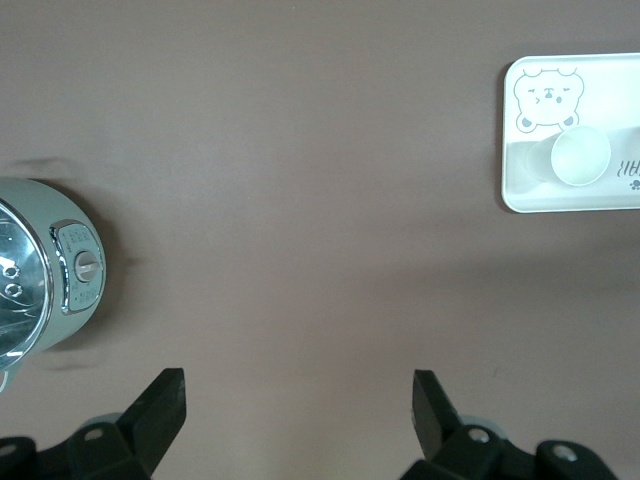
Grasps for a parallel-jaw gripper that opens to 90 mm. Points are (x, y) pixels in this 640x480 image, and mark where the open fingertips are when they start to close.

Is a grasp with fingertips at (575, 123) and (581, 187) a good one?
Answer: Yes

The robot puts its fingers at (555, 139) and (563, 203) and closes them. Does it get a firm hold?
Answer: No

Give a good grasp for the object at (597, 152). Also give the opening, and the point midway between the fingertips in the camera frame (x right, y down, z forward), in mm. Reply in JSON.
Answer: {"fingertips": [[567, 124], [571, 190]], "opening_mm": 90, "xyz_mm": [342, -120, 534]}

